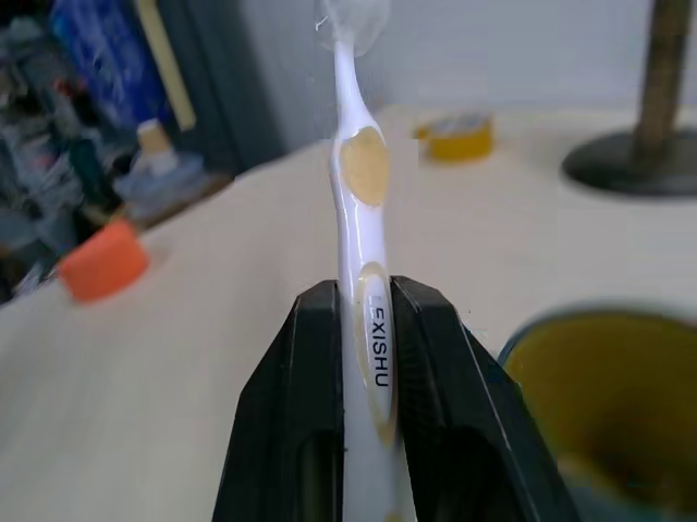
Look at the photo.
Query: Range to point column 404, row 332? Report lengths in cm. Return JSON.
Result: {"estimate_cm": 7.7}
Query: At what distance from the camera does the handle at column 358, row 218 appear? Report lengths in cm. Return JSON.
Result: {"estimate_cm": 9.8}
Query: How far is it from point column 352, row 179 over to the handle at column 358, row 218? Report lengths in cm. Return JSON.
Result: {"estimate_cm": 1.1}
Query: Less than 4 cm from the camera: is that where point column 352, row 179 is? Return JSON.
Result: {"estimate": false}
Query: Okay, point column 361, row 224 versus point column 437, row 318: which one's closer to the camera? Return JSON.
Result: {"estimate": "point column 437, row 318"}
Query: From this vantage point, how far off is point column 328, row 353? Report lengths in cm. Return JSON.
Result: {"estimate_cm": 6.5}
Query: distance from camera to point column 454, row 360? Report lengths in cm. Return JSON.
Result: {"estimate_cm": 6.4}
